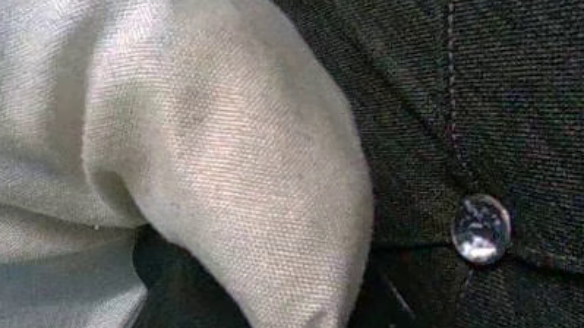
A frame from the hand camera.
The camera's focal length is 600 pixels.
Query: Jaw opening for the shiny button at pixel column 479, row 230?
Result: 12 mm
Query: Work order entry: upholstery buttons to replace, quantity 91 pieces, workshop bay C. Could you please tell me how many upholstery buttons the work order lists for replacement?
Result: 91 pieces
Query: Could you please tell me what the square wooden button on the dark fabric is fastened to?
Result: It's round and shiny, not square or wooden.
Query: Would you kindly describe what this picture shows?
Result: A close-up of folded pale woven fabric beside dark fabric with a seam and a shiny, clear-looking round button.
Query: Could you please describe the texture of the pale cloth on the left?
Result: It has a fine woven texture with thin, closely spaced ridges.
